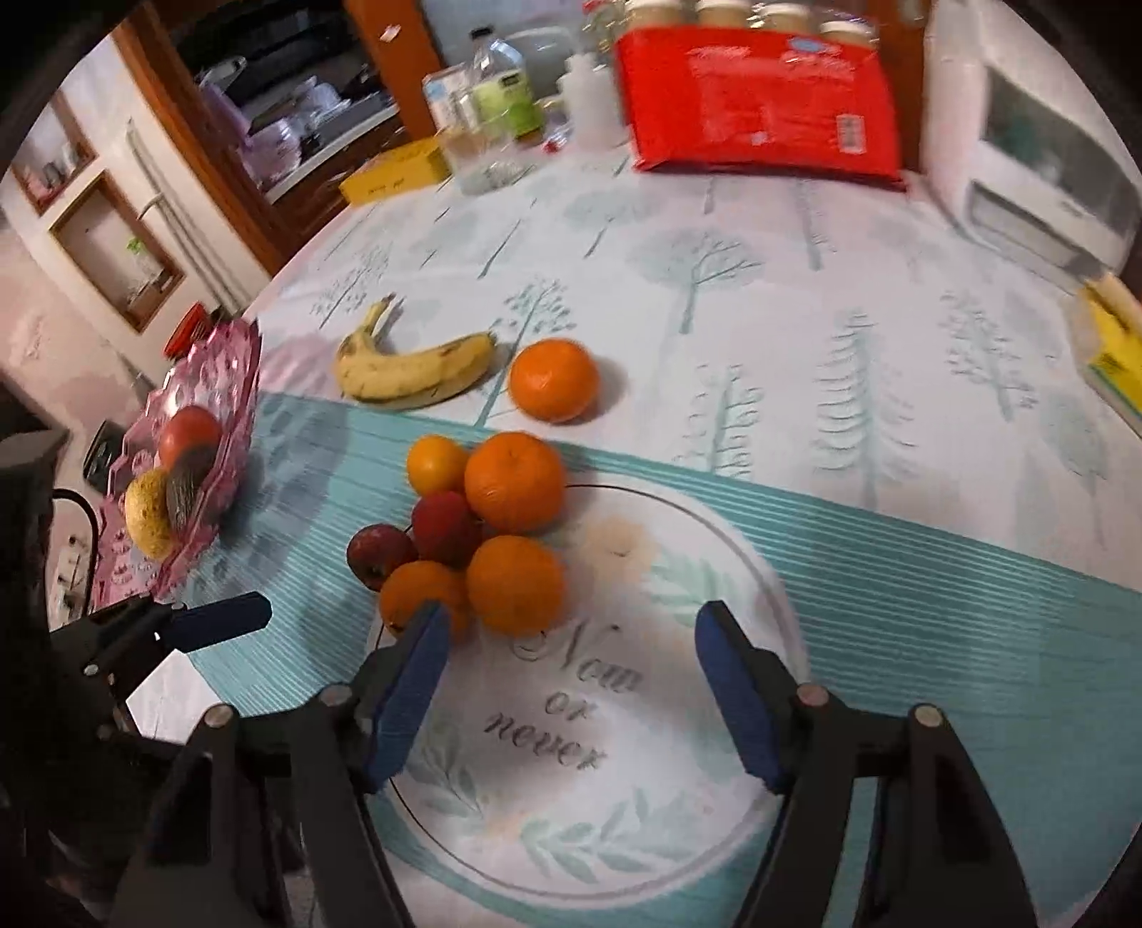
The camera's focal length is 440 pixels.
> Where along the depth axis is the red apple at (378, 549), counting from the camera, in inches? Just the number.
7.3
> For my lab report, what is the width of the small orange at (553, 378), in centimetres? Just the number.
4.4
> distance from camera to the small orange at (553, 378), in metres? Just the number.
0.203
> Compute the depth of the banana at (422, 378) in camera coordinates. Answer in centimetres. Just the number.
23.6
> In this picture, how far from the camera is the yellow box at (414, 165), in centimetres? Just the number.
42.8
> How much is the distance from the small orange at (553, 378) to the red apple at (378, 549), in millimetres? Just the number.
114
